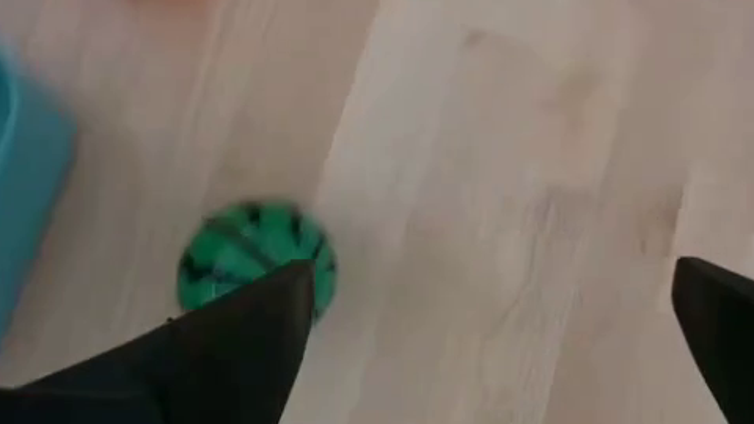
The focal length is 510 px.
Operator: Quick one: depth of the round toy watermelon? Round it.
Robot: roughly 7 inches
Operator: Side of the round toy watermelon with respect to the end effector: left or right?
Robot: left
